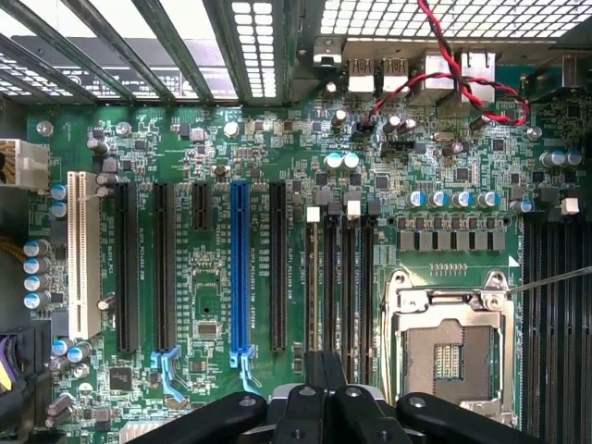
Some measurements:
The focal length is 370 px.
Query: Tell me the distance between the spot at pixel (400, 231) and the spot at pixel (313, 170). Report lengths in centimeters. Reply in plain English.
Result: Roughly 5.9 cm in a straight line.
Query: 30 cm: is the spot at pixel (313, 170) farther than that from the camera?
Result: no
Query: Estimate the camera's range to the spot at pixel (374, 276). Report lengths in centimeters. Reply in plain English.
Result: Looks like 20.5 cm.
Query: What's the depth to the spot at pixel (400, 231) in centimeters? Reply in plain English.
Result: I'd estimate 20.1 cm.
